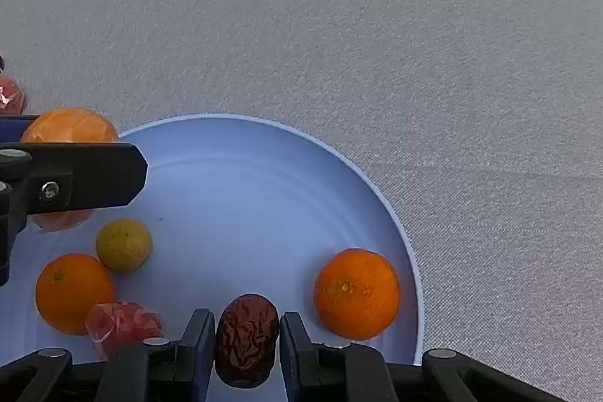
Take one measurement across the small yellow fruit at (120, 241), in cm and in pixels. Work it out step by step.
Real size ≈ 2.6 cm
Opposite edges: (104, 225), (142, 263)
Size in pixels = √((142 - 104)² + (263 - 225)²) = 54 px
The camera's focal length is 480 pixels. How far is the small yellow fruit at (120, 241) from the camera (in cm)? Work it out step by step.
Depth = focal length × real size / size in pixels = 480 × 2.6 / 54 = 23.1 cm
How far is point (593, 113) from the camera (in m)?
0.241
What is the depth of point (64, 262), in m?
0.205
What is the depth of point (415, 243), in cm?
22.1
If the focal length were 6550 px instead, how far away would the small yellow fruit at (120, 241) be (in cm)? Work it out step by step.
Depth = focal length × real size / size in pixels = 6550 × 2.6 / 54 = 315.4 cm
